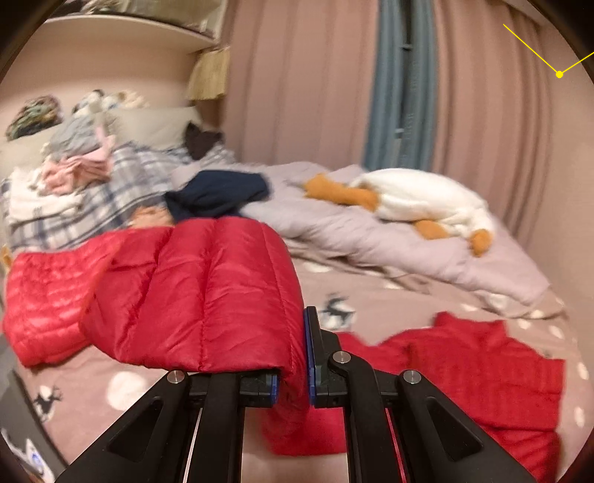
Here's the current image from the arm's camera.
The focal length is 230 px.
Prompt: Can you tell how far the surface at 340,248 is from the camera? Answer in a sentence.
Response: The estimated depth of the surface at 340,248 from the camera is 21.8in.

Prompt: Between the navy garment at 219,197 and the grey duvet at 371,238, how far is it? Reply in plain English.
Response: Straight-line distance, the grey duvet at 371,238 to the navy garment at 219,197: 17.1in.

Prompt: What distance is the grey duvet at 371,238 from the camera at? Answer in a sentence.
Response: The estimated depth of the grey duvet at 371,238 from the camera is 21.3in.

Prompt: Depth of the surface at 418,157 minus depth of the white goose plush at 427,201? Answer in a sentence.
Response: How much farther the surface at 418,157 is than the white goose plush at 427,201 from the camera: 17.7in.

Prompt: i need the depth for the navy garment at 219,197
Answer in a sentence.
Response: The depth of the navy garment at 219,197 is 24.5in.

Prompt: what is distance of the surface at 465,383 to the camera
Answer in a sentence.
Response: Looking through the camera, the surface at 465,383 is about 9.3in away.

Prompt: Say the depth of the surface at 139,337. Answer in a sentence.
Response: From the viewpoint of this photo, the surface at 139,337 is 3.1in away.

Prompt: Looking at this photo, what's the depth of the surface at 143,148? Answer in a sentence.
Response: As far as I can tell, the surface at 143,148 is 31.2in from the camera.

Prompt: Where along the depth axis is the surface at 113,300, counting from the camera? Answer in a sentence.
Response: The camera sees the surface at 113,300 at a depth of 3.5in.

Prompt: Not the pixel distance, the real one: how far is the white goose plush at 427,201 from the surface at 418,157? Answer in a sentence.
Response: The white goose plush at 427,201 and the surface at 418,157 are 25.5in apart.

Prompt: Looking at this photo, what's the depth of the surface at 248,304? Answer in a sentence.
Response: The scene depth at the surface at 248,304 is 3.5in.

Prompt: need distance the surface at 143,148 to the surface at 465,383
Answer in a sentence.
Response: In the real scene, the surface at 143,148 and the surface at 465,383 are separated by 50.9in, point to point.

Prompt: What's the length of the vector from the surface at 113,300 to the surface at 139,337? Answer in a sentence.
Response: The estimated distance from the surface at 139,337 to the surface at 113,300 is 1.2in.

